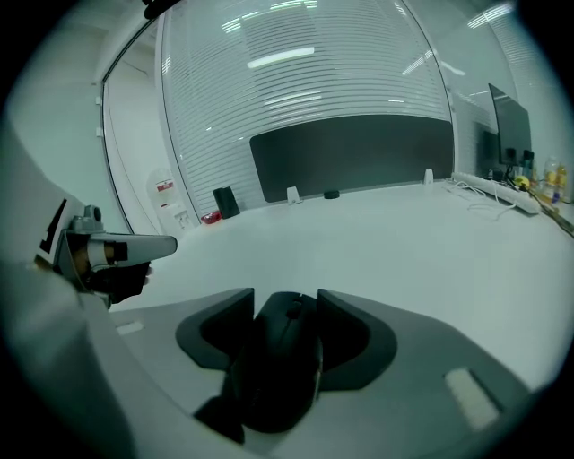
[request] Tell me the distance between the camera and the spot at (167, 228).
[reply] Around 52.5 in.
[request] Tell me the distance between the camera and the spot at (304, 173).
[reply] Around 17.0 in.
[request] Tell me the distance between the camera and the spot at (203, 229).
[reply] Around 18.5 in.
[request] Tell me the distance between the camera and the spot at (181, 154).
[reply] Around 19.0 in.
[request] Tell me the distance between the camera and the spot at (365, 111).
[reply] Around 13.5 in.
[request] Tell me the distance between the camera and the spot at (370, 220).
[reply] Around 10.2 in.
